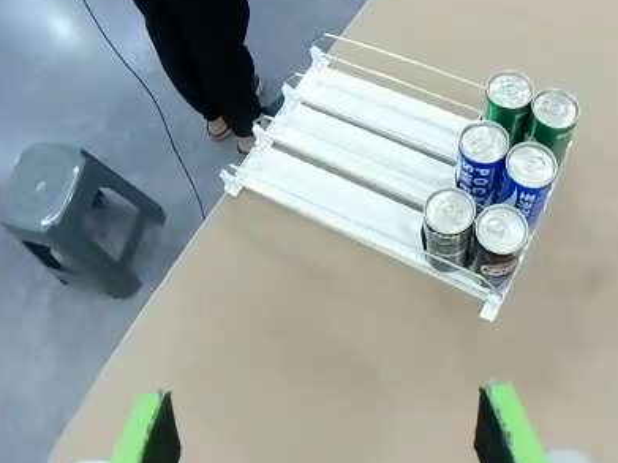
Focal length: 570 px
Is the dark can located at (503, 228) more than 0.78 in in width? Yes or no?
Yes.

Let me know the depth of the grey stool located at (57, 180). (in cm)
140.1

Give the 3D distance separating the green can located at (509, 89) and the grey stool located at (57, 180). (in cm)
123.0

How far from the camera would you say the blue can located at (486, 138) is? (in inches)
22.0

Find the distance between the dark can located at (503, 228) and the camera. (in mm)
534

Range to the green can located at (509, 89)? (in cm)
57.9

